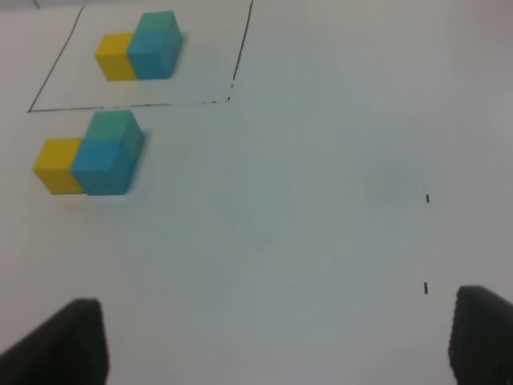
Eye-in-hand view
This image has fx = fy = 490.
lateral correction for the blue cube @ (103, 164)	left
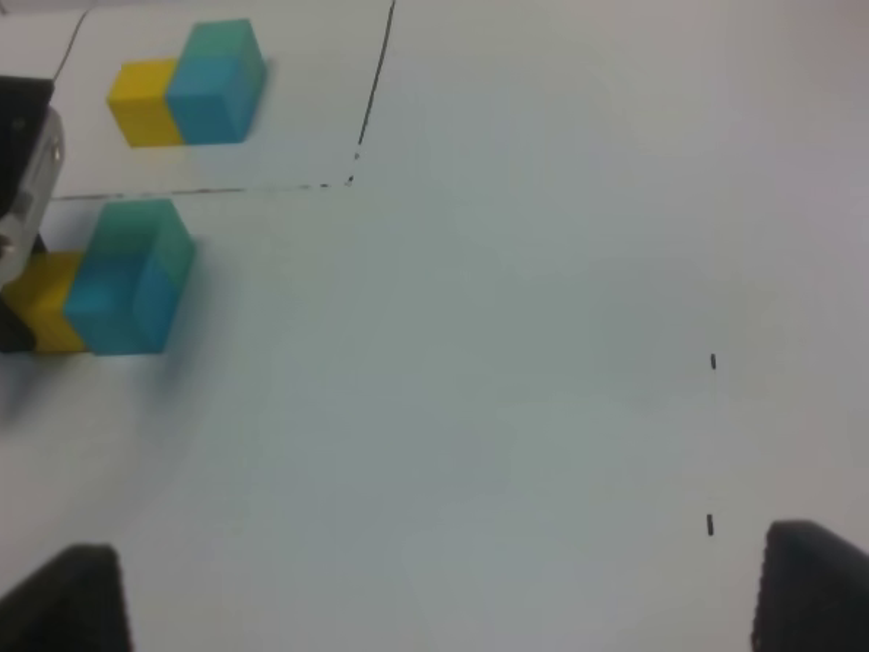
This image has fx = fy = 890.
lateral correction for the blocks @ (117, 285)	left
